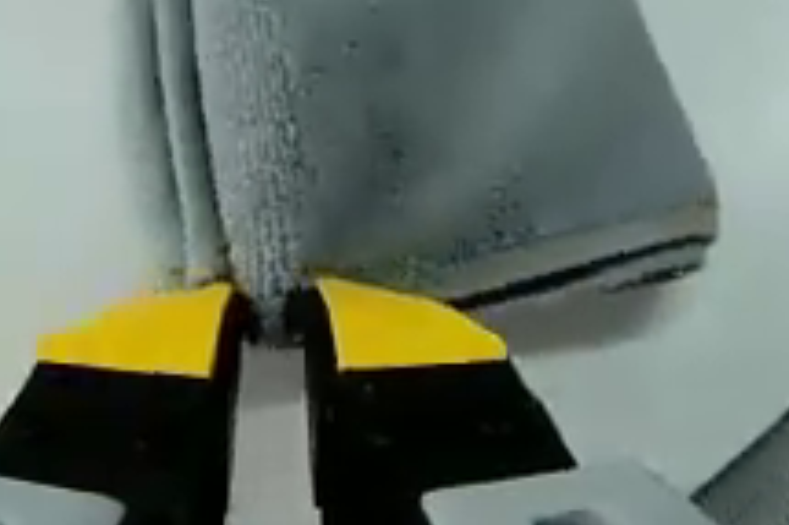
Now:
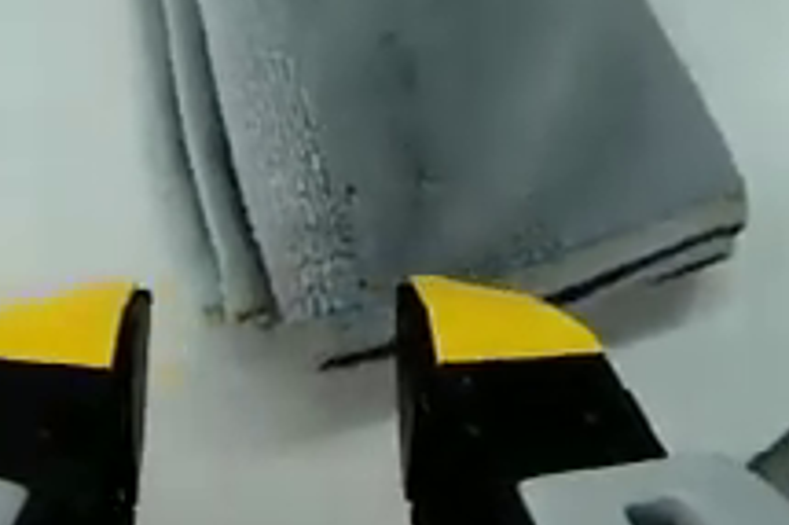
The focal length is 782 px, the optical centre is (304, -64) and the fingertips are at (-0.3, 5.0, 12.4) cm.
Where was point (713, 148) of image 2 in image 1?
[688, 154]
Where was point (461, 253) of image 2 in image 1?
[426, 236]
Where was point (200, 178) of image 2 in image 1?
[173, 135]
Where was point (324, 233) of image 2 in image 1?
[293, 206]
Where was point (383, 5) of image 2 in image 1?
out of view
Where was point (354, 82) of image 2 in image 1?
[337, 52]
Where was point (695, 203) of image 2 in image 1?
[667, 208]
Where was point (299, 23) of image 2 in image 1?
out of view
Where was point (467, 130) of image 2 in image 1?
[445, 111]
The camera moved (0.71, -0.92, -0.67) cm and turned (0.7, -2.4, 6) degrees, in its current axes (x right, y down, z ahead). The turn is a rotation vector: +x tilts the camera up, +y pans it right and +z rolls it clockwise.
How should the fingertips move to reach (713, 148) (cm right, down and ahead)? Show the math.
In image 1: (688, 154)
Lens distortion: large, but it has little effect on this depth
Without the rotation = (688, 154) rotated by (-0.7, 2.4, -6) degrees = (753, 125)
Disparity in x = 753 - 713 = 40 px
Pixels from centre = 753 - 304 = 449 px
Depth = (focal length * move right - pixels from centre * move ahead) / disparity = (782 * 0.71 - 449 * (-0.67)) / 40 = (555.22 - (-300.83)) / 40 = 856.05 / 40 = 21.4 cm
Right of the camera ≈ 12.8 cm
Down from the camera ≈ 6.6 cm
From the fingertips = (right, down, depth) - fingertips = (12.8, 6.6, 21.4) - (-0.3, 5.0, 12.4) = (13.1, 1.6, 9.0) cm
Would closing now pinch that exact spot? no
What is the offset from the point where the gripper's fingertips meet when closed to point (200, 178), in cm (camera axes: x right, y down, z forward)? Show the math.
In image 1: (173, 135)
Lens distortion: too large to triangulate
Depth ≈ 15.6 cm
Right of the camera ≈ -2.2 cm
Down from the camera ≈ 5.0 cm
From the fingertips = (right, down, depth) - fingertips = (-2.2, 5.0, 15.6) - (-0.3, 5.0, 12.4) = (-1.9, 0.0, 3.2) cm
Would closing now pinch that exact spot? no
